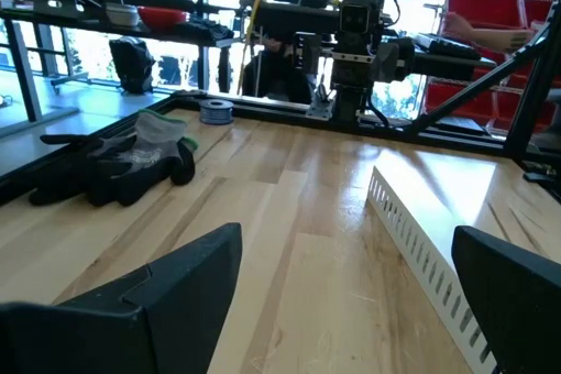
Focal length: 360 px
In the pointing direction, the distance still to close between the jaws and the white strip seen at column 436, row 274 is 18.4cm.
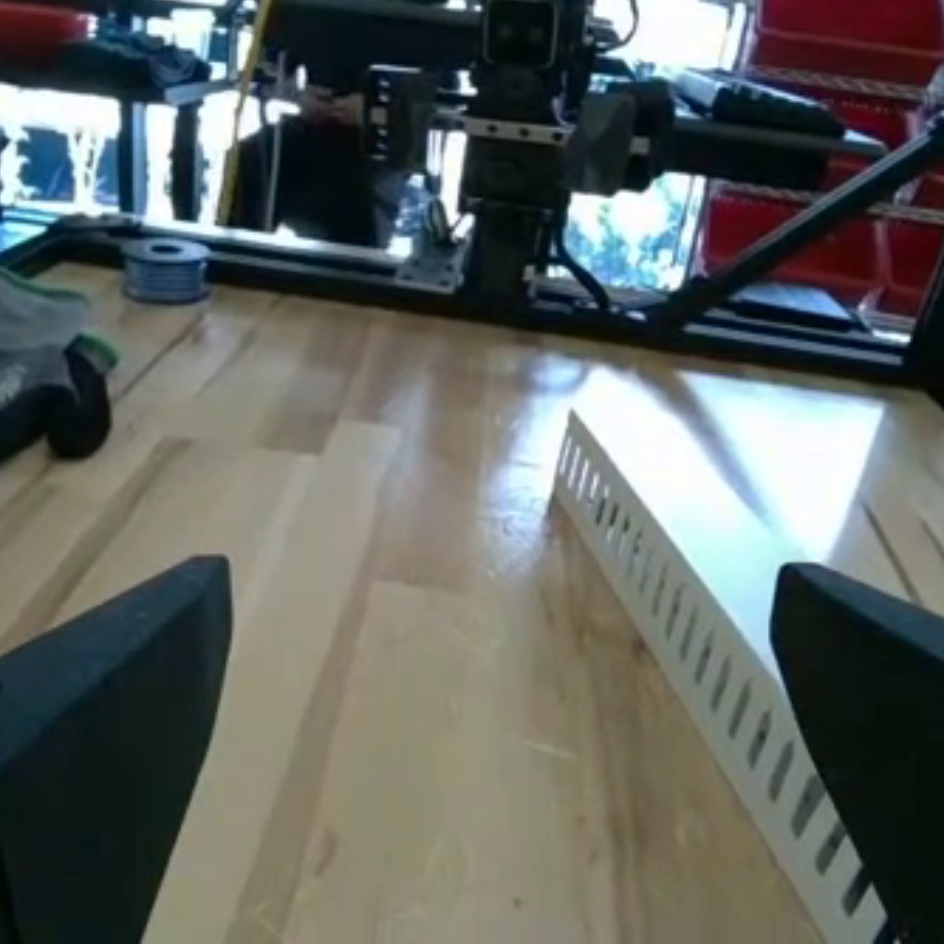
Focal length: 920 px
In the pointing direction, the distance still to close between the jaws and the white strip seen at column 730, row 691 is 18.3cm.
